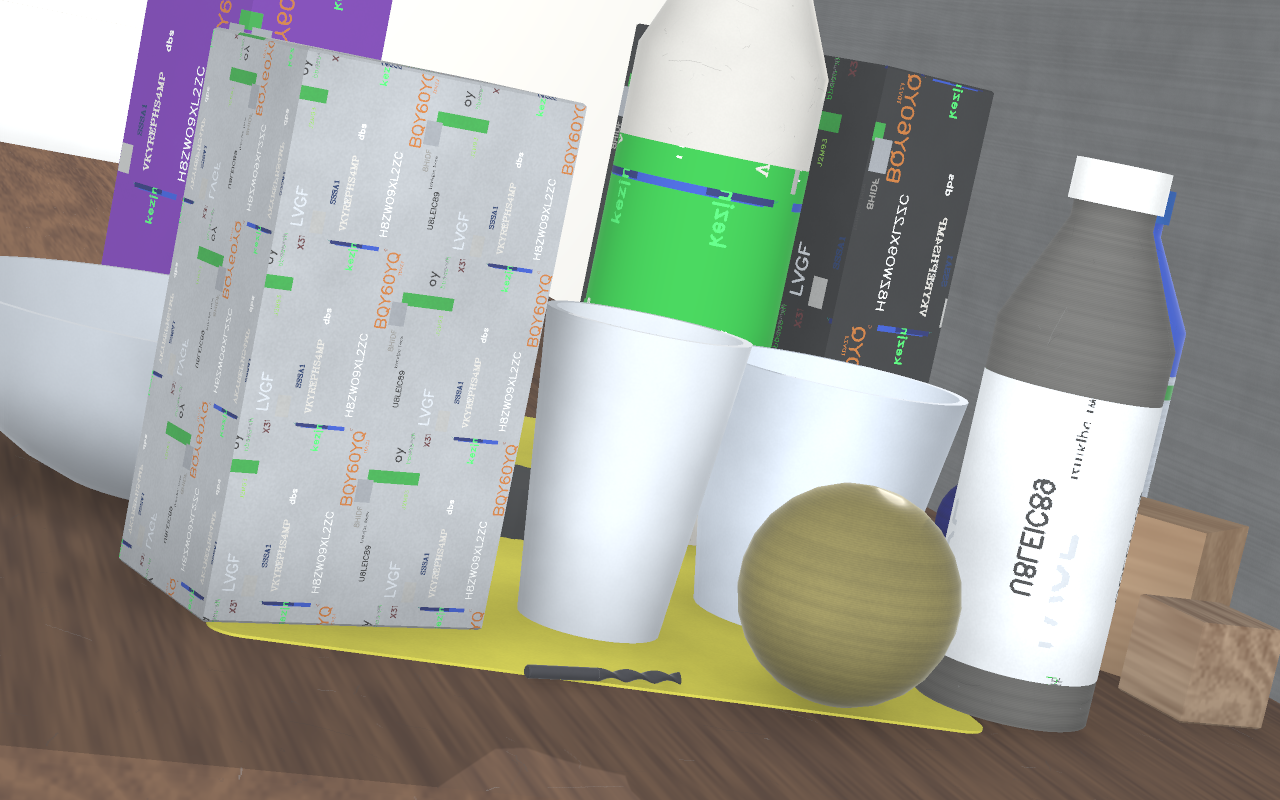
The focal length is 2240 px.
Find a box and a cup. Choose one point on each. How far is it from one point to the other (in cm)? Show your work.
Box: pixel (347, 339), depth ≈ 62.1 cm
Cup: pixel (620, 464), depth ≈ 67.5 cm
Offset in the image plane ≈ 8.4 cm
Depth offset = 67.5 - 62.1 = 5.4 cm
Straight-line distance = √(offset in the image plane² + depth offset²) = √(8.4² + 5.4²) = 10.0 cm
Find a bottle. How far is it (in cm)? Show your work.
Position in the image: (1059, 459)
Edge pixels: (995, 722), (1125, 165)
Size in pixels = √((1125 - 995)² + (722 - 165)²) = 572 px
Actual size ≈ 17.5 cm
Distance from the camera = focal length × actual size / size in pixels = 2240 × 17.5 / 572 = 68.5 cm
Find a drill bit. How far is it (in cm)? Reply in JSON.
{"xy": [596, 674], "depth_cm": 63.8}
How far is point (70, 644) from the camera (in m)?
0.57
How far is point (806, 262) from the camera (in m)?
0.92
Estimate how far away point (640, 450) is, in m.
0.67
